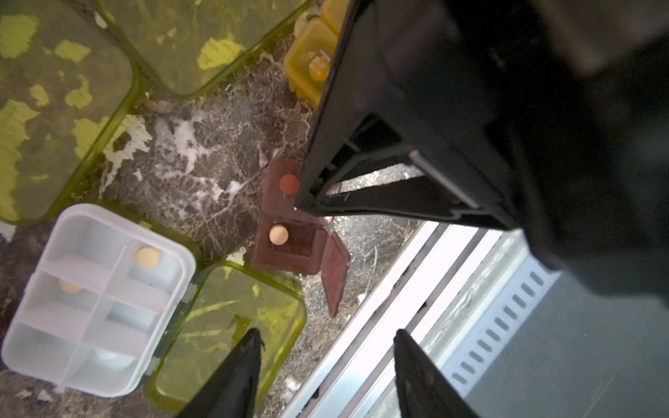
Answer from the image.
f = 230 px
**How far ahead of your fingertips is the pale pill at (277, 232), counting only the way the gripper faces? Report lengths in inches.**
1.8 inches

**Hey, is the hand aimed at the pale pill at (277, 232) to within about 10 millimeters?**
no

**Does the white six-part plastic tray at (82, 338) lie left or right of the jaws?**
left

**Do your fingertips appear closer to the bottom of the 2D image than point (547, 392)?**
no

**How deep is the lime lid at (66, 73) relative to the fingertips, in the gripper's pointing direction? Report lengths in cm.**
6.8 centimeters

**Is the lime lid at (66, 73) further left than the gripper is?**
yes

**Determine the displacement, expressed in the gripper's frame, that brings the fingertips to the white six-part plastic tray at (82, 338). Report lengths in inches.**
left by 4.9 inches / down by 0.8 inches / forward by 0.6 inches

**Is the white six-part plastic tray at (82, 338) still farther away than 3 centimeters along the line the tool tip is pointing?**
no

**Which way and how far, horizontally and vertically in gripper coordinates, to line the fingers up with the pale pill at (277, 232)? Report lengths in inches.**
left by 1.0 inches / up by 0.8 inches

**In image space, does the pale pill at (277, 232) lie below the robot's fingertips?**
no

